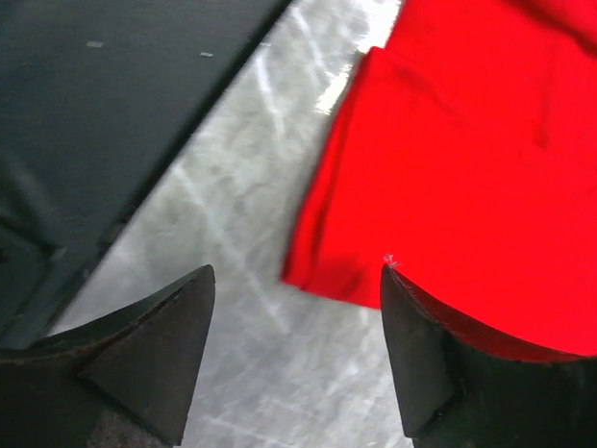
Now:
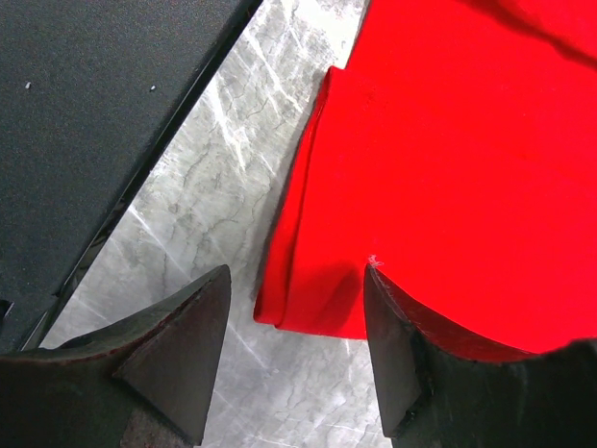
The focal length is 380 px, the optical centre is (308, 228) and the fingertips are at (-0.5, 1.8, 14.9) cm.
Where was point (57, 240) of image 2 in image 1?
[107, 192]
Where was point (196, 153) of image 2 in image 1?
[239, 119]
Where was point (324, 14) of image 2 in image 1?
out of view
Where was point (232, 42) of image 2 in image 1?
[279, 16]
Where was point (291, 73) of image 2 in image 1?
[333, 50]
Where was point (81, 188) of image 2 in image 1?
[133, 144]
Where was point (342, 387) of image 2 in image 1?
[356, 358]
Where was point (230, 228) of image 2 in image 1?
[265, 193]
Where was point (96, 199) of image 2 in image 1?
[145, 155]
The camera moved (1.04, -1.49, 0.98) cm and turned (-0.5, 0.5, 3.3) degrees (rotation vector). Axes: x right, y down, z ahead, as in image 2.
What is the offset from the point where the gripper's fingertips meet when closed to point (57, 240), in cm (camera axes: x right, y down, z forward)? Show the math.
Same point in image 1: (107, 192)
Lens distortion: small
Without the rotation = (107, 192) rotated by (0.5, -0.5, -3.3) degrees = (101, 200)
Parallax in x = 101 − 57 = 44 px
Pixels from centre = 101 − 308 = -207 px
Depth = (focal length × move right − pixels from centre × move ahead) / parallax = (380 × 1.04 − (-207) × 0.98) / 44 = (395.2 − (-202.86)) / 44 = 598.06 / 44 = 13.6 cm
Right of the camera = (x − centre x) × depth / focal length = (57 − 308) × 13.6 / 380 = -9.0 cm
Down from the camera = (y − centre y) × depth / focal length = (240 − 228) × 13.6 / 380 = 0.4 cm
Offset = (right, down, depth) − fingertips = (-9.0, 0.4, 13.6) − (-0.5, 1.8, 14.9) = (-8.5, -1.4, -1.3) cm
Is that point where the fingertips would close? no
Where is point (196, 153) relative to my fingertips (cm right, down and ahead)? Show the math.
Same point in image 1: (239, 119)
Lens distortion: small
Without the rotation = (239, 119) rotated by (0.5, -0.5, -3.3) degrees = (229, 119)
Parallax in y = 119 − 153 = -34 px
Pixels from centre = 119 − 228 = -109 px
Depth = (focal length × move down − pixels from centre × move ahead) / parallax = (380 × (-1.49) − (-109) × 0.98) / (-34) = (-566.2 − (-106.82)) / (-34) = -459.38 / (-34) = 13.5 cm
Right of the camera = (x − centre x) × depth / focal length = (196 − 308) × 13.5 / 380 = -4.0 cm
Down from the camera = (y − centre y) × depth / focal length = (153 − 228) × 13.5 / 380 = -2.7 cm
Offset = (right, down, depth) − fingertips = (-4.0, -2.7, 13.5) − (-0.5, 1.8, 14.9) = (-3.5, -4.5, -1.4) cm
Is that point where the fingertips would close? no
